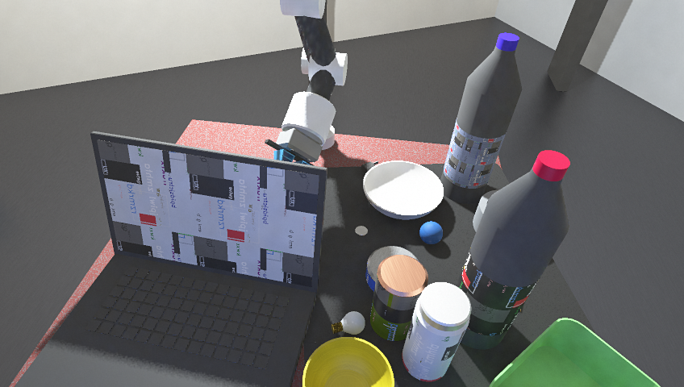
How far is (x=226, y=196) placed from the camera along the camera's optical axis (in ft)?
1.942

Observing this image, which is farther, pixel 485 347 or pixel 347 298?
pixel 347 298

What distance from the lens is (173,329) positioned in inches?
23.18

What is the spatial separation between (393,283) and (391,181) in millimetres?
341

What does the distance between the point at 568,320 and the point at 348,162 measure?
502 millimetres

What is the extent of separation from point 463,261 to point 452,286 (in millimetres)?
226

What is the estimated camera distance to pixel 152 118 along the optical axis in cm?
236.3

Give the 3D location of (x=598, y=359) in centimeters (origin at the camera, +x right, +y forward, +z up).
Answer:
(33.5, 54.7, -21.7)

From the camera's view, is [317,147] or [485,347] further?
[317,147]

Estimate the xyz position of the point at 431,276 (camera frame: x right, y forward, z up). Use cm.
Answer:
(14.6, 68.5, -13.6)

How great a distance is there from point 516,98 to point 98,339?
711 mm

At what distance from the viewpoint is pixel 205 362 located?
1.829 ft

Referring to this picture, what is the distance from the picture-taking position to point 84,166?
2.048 m

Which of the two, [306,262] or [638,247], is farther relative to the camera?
[638,247]

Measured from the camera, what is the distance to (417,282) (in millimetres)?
530

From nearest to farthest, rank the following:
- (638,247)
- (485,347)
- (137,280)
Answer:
(485,347) < (137,280) < (638,247)

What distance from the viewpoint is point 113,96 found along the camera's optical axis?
252.1 centimetres

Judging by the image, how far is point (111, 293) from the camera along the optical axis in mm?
627

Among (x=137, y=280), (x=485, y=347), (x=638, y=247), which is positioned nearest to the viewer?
(x=485, y=347)

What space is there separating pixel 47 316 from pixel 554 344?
5.259ft

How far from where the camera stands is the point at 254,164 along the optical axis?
56.1 centimetres

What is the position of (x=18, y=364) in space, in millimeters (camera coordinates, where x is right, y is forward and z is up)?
(-1036, 1341, -546)

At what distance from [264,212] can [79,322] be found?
30.4 centimetres
